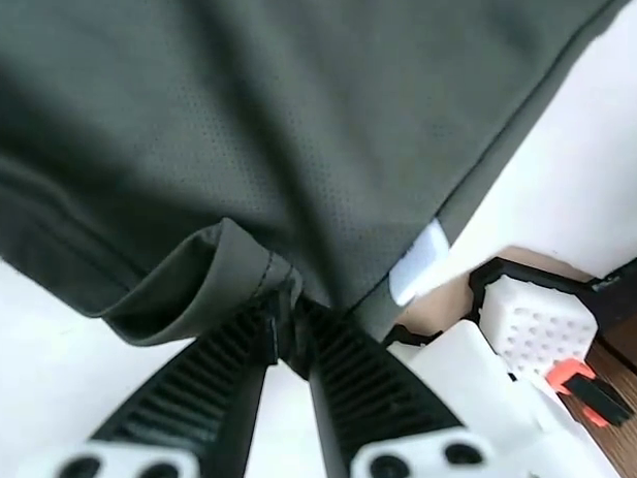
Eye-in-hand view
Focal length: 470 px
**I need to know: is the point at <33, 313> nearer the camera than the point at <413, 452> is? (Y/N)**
N

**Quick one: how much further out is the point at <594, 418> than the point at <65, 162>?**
about 10.1 centimetres

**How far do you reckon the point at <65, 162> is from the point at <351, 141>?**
about 8.2 centimetres

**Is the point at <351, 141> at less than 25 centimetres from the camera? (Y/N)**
Y

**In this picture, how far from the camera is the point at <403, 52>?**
about 13.3 centimetres

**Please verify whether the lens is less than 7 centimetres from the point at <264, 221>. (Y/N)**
N

